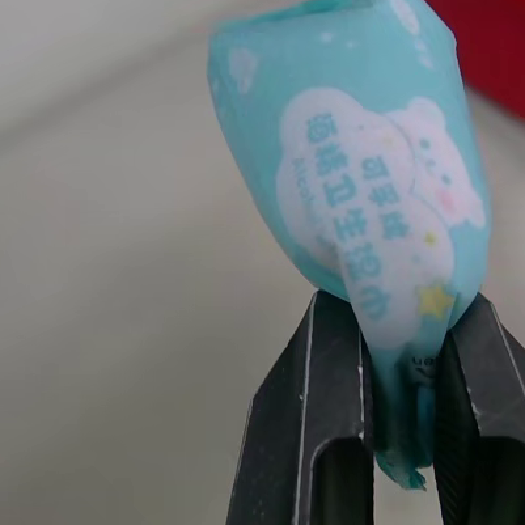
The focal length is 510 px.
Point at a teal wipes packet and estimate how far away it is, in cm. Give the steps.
Pixel: (364, 199)
Opposite edges: (297, 268), (484, 186)
Size in the image = √((484 - 297)² + (268 - 186)²) = 204 px
Physical size ≈ 2.8 cm
Distance from the camera = focal length × physical size / size in the image = 510 × 2.8 / 204 = 7.0 cm
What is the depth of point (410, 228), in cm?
6.4
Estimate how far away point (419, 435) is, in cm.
7.0
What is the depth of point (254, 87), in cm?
7.1
